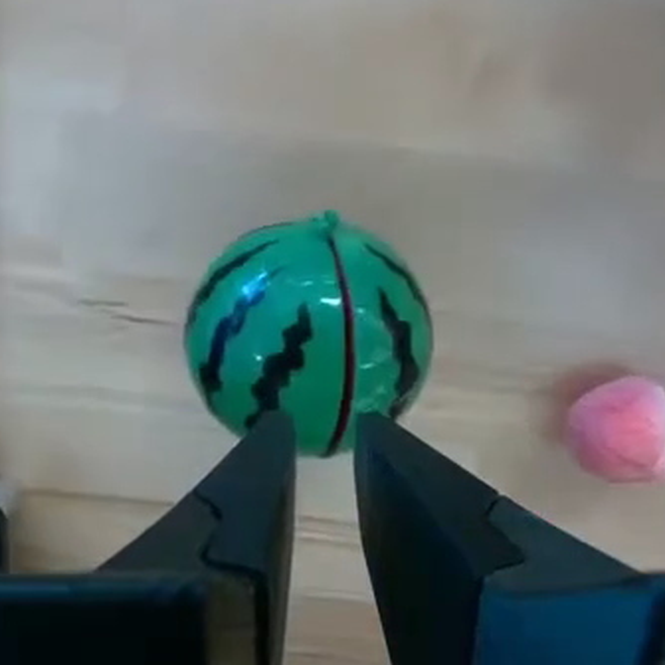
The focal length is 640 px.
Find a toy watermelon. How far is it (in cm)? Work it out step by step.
Pixel: (311, 359)
Opposite edges: (207, 403), (407, 267)
Size in pixels = √((407 - 207)² + (403 - 267)²) = 242 px
Actual size ≈ 5.7 cm
Depth = focal length · actual size / size in pixels = 640 · 5.7 / 242 = 15.1 cm
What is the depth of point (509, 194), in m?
0.186
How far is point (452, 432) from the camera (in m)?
0.209
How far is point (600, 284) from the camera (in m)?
0.193
